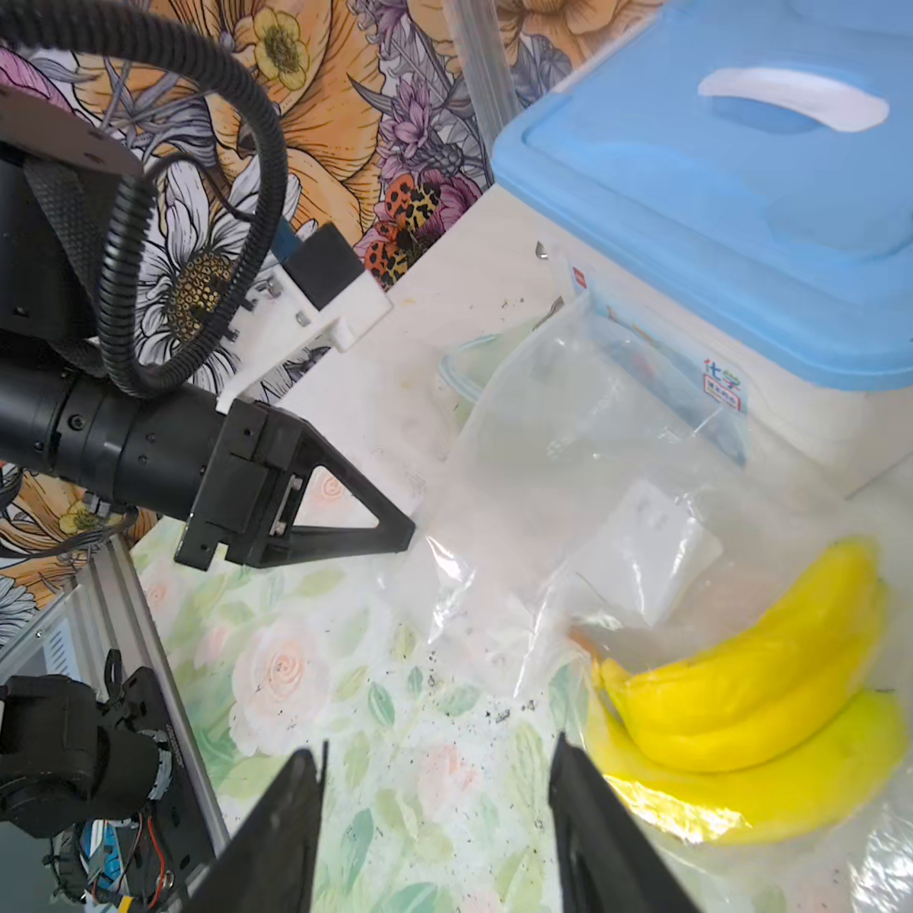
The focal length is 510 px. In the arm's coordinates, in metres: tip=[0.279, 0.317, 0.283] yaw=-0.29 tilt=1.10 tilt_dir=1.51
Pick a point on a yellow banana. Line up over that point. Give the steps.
Yellow banana: pixel (766, 803)
Spot straight below the gripper: (624, 824)
Gap right in the picture ≈ 0.073 m
Gap up in the picture ≈ 0.006 m
Picture right, in the arm's axes = (cos(yaw), sin(yaw)) = (cos(-0.29), sin(-0.29)) = (0.958, -0.286)
Picture up, in the arm's axes = (-sin(yaw), cos(yaw)) = (0.286, 0.958)
Move = gap right × picture right + gap up × picture up = 0.073 × (0.958, -0.286) + 0.006 × (0.286, 0.958) = (0.072, -0.015) m
Goal = tip + move = (0.279, 0.317) + (0.072, -0.015) = (0.351, 0.302) m
Length of the move = √(0.072² + (-0.015)²) = 0.074 m
Lined up before the move (within 0.02 m)? 0.074 ≥ 0.02, so no
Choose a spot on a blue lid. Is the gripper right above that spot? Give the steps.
Blue lid: pixel (832, 226)
Spot straight below the gripper: (624, 824)
Gap right in the picture ≈ 0.153 m
Gap up in the picture ≈ 0.211 m
Picture right, in the arm's axes = (cos(yaw), sin(yaw)) = (cos(-0.29), sin(-0.29)) = (0.958, -0.286)
Picture up, in the arm's axes = (-sin(yaw), cos(yaw)) = (0.286, 0.958)
Move = gap right × picture right + gap up × picture up = 0.153 × (0.958, -0.286) + 0.211 × (0.286, 0.958) = (0.207, 0.158) m
Goal = tip + move = (0.279, 0.317) + (0.207, 0.158) = (0.486, 0.475) m
Length of the move = √(0.207² + 0.158²) = 0.260 m
Lined up (within 0.02 m)? 0.260 ≥ 0.02, so no
